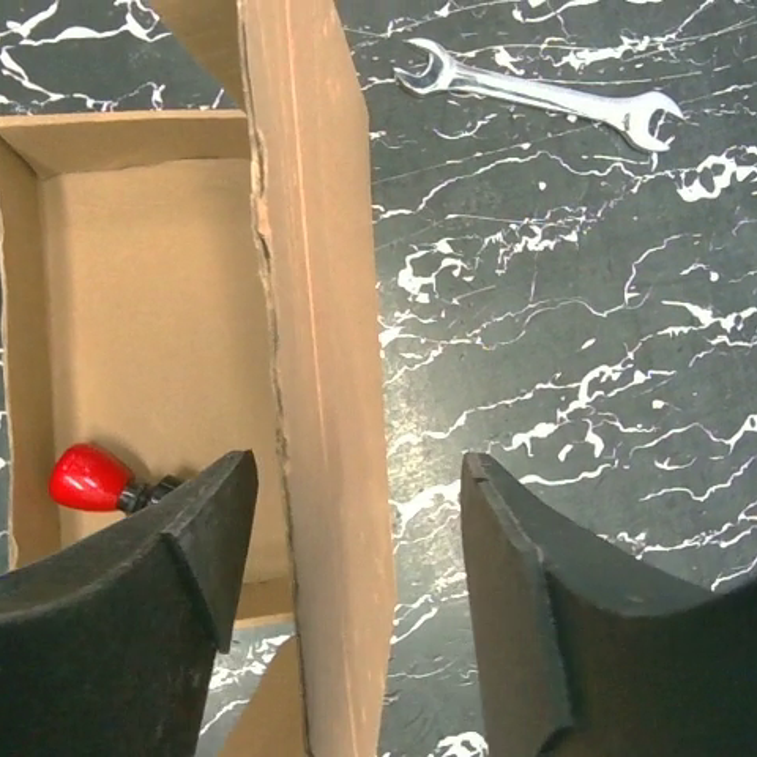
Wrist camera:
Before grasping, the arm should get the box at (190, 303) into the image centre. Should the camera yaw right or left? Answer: left
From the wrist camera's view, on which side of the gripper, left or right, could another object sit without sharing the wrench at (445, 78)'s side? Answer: left
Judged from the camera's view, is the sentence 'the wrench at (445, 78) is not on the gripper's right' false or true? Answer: false
